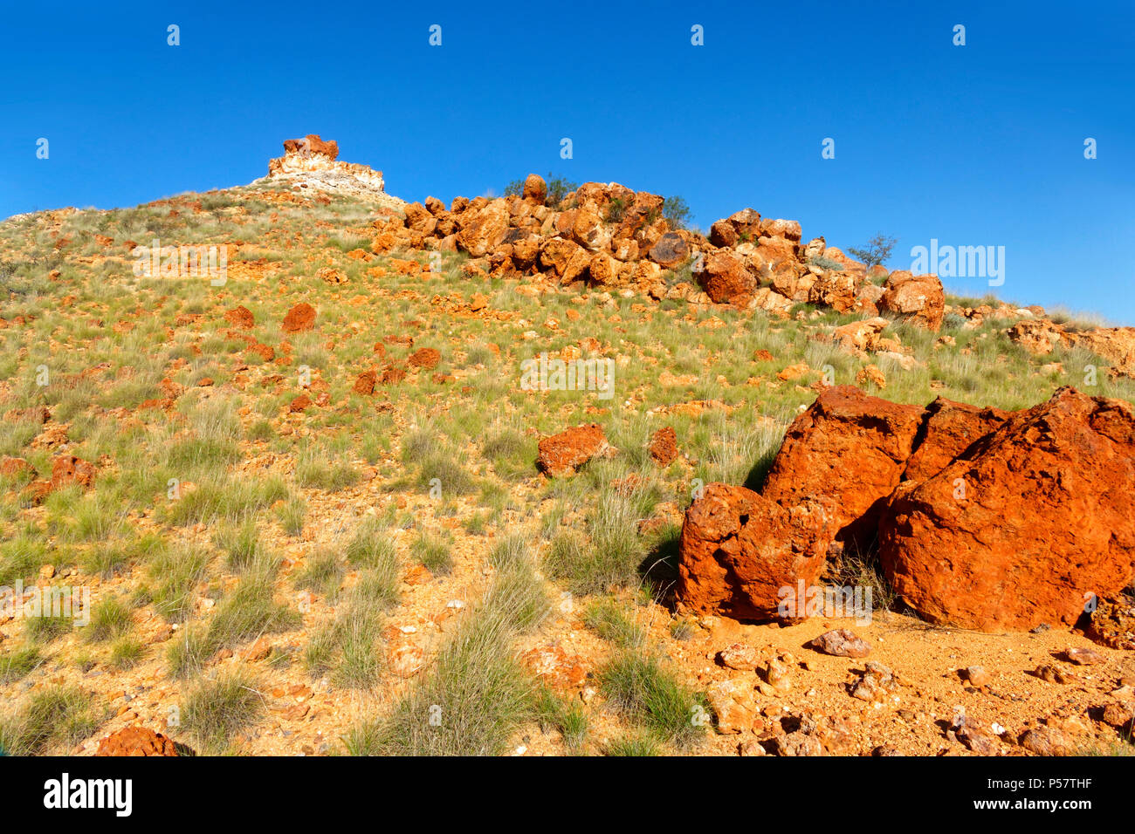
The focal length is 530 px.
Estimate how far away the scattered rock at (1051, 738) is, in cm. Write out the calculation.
Endpoints: (1022, 734), (1075, 750)
True size ~ 25.5 cm
Size in pixels = sqrt((1075 - 1022)**2 + (750 - 734)**2) = 55 px
Distance = focal length * true size / size in pixels = 530 * 25.5 / 55 = 245.7 cm
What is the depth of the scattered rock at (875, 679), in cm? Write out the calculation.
Endpoints: (886, 666), (861, 700)
True size ~ 24.0 cm
Size in pixels = sqrt((886 - 861)**2 + (700 - 666)**2) = 42 px
Distance = focal length * true size / size in pixels = 530 * 24.0 / 42 = 302.9 cm
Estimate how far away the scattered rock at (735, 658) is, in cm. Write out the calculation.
Endpoints: (717, 653), (758, 662)
True size ~ 28.3 cm
Size in pixels = sqrt((758 - 717)**2 + (662 - 653)**2) = 42 px
Distance = focal length * true size / size in pixels = 530 * 28.3 / 42 = 357.1 cm
